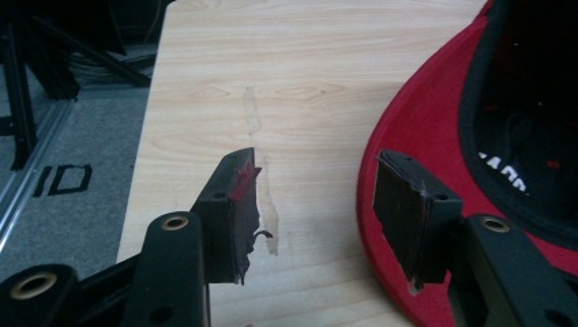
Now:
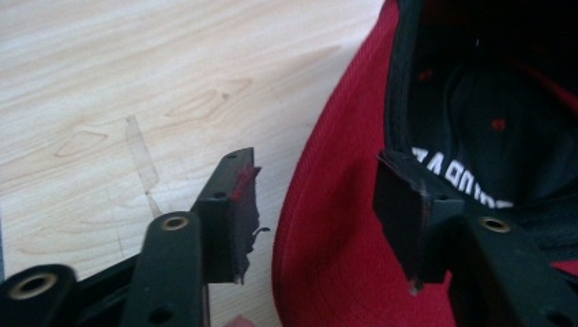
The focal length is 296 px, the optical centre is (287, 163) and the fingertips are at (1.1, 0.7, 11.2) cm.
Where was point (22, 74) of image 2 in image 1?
[182, 47]
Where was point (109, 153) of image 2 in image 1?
[228, 103]
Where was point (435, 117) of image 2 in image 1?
[497, 132]
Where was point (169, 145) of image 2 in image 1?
[274, 110]
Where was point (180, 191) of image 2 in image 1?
[275, 139]
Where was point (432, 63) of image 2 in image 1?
[498, 102]
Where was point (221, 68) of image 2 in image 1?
[323, 75]
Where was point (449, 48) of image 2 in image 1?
[513, 98]
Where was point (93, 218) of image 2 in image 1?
[207, 138]
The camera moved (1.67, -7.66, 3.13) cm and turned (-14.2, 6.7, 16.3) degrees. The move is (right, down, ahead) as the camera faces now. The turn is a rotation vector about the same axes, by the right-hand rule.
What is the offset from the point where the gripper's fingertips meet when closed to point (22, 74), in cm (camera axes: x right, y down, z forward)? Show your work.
Match in image 1: (182, 47)
Lens distortion: small
Corrected for the turn = (182, 47) rotated by (14.2, -6.7, -16.3) degrees = (78, -10)
Disparity in y = -10 − 74 = -84 px
Pixels from centre = -10 − 163 = -173 px
Depth = (focal length × move down − pixels from centre × move ahead) ÷ disparity = (296 × (-7.66) − (-173) × 3.13) ÷ (-84) = (-2267.36 − (-541.49)) ÷ (-84) = -1725.87 ÷ (-84) = 20.5 cm
Right of the camera ≈ -18.5 cm
Down from the camera ≈ -6.3 cm
From the fingertips = (right, down, depth) − fingertips = (-18.5, -6.3, 20.5) − (1.1, 0.7, 11.2) = (-19.6, -7.0, 9.3) cm
Is that point where the fingertips would close? no
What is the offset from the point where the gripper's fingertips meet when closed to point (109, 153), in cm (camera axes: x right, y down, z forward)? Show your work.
Match in image 1: (228, 103)
Lens distortion: small
Corrected for the turn = (228, 103) rotated by (14.2, -6.7, -16.3) degrees = (157, 45)
Disparity in y = 45 − 153 = -108 px
Pixels from centre = 45 − 163 = -118 px
Depth = (focal length × move down − pixels from centre × move ahead) ÷ disparity = (296 × (-7.66) − (-118) × 3.13) ÷ (-108) = (-2267.36 − (-369.34)) ÷ (-108) = -1898.02 ÷ (-108) = 17.6 cm
Right of the camera = (x − centre x) × depth ÷ focal length = (109 − 287) × 17.6 ÷ 296 = -10.6 cm
Down from the camera = (y − centre y) × depth ÷ focal length = (153 − 163) × 17.6 ÷ 296 = -0.6 cm
From the fingertips = (right, down, depth) − fingertips = (-10.6, -0.6, 17.6) − (1.1, 0.7, 11.2) = (-11.7, -1.3, 6.4) cm
Is that point where the fingertips would close? no
